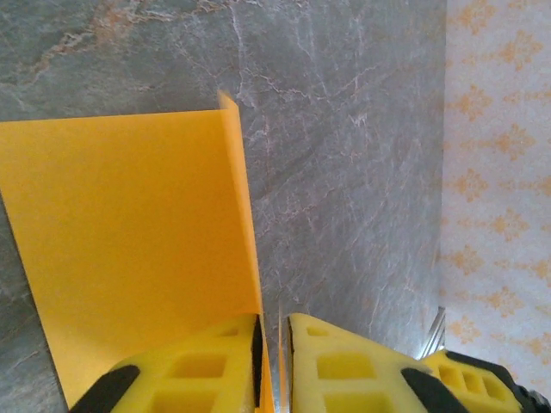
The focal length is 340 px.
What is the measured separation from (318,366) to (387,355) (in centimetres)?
1.4

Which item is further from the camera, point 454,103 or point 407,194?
point 454,103

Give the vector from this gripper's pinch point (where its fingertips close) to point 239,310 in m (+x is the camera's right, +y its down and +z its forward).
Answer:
(-0.016, 0.014, 0.068)

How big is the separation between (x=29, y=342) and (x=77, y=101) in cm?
7.1

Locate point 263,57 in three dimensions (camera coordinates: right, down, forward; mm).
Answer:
(-4, -76, 170)

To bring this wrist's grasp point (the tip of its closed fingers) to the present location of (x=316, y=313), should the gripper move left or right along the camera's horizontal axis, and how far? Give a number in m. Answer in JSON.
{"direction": "right", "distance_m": 0.030}

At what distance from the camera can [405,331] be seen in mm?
434

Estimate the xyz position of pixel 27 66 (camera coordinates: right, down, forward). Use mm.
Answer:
(-66, -38, 91)

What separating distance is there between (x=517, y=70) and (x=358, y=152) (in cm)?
44.1

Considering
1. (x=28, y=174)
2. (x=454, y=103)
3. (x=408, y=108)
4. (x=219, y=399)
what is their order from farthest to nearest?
(x=454, y=103), (x=408, y=108), (x=28, y=174), (x=219, y=399)

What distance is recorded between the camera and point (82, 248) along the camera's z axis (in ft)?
0.338

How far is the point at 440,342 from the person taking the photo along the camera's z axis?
2.127 feet

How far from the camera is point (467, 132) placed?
0.582m

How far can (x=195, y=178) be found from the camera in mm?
136

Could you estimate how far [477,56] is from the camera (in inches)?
21.86

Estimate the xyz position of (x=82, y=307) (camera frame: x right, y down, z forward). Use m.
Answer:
(-0.059, 0.031, 0.104)

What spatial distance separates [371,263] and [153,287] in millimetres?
236

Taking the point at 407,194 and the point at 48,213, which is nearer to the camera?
the point at 48,213

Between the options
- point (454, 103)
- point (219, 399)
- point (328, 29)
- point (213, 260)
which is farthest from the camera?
point (454, 103)

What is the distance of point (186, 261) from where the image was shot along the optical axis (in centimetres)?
13.4

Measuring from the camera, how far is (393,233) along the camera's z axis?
361 millimetres

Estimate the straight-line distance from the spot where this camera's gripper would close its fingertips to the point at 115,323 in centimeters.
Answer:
5.7

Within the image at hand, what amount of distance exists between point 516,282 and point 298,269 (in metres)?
0.565

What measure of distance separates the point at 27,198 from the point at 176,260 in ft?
0.179

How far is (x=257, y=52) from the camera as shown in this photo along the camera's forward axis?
0.548 ft

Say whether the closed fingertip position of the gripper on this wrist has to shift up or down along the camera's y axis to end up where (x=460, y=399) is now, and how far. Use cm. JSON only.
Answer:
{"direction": "down", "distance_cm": 6.1}
